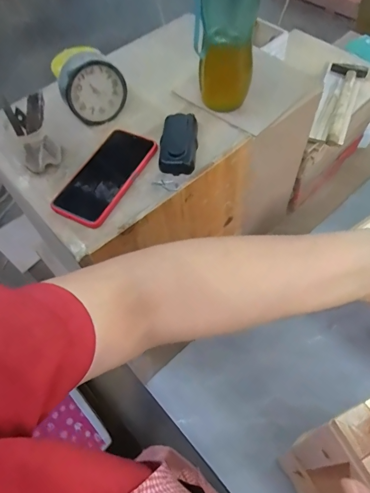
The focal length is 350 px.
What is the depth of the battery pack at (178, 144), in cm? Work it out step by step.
Endpoints: (180, 113), (176, 176)
Real span ~ 9.1 cm
Apparent span = sqrt((180 - 176)**2 + (176 - 113)**2) = 63 px
Depth = focal length * real span / apparent span = 350 * 9.1 / 63 = 50.6 cm
